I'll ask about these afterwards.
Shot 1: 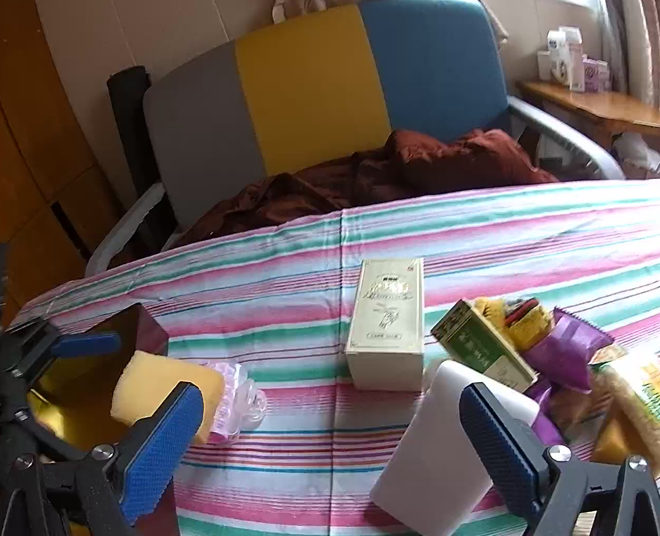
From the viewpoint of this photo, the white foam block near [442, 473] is 13 centimetres away.
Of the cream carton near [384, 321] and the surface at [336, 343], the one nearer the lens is the cream carton near [384, 321].
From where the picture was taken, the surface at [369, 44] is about 73 centimetres away.
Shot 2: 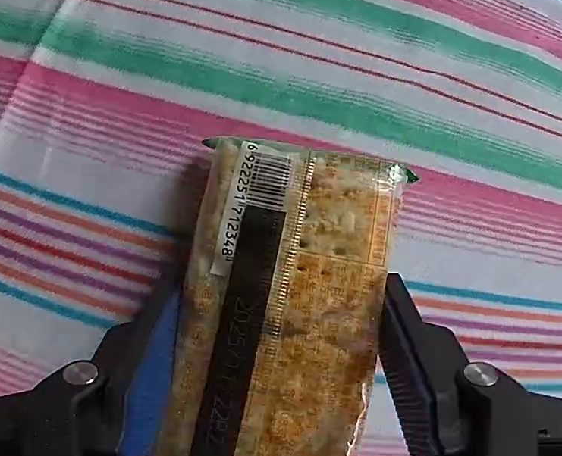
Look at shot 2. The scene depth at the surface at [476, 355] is 13 centimetres.
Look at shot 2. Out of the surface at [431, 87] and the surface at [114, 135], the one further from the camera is the surface at [431, 87].
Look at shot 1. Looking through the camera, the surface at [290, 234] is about 43 centimetres away.
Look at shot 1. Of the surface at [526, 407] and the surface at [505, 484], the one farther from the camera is the surface at [526, 407].
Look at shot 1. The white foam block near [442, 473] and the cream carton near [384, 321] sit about 11 centimetres from each other.
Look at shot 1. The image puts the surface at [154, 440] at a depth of 8 centimetres.
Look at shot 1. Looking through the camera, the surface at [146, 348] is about 27 centimetres away.
